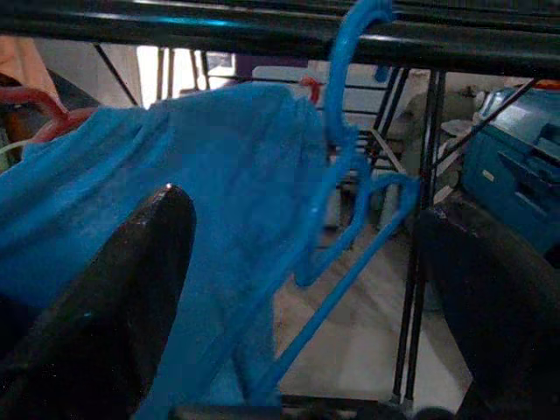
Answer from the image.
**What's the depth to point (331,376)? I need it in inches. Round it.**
Estimated at 35 in.

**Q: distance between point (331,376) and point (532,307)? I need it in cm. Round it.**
Estimated: 92 cm.

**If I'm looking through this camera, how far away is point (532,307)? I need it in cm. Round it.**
Depth: 6 cm.

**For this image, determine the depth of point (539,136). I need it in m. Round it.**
Roughly 0.75 m from the viewpoint.

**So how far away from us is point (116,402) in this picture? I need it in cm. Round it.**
I'd estimate 6 cm.

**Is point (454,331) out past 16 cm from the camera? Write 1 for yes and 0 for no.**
0

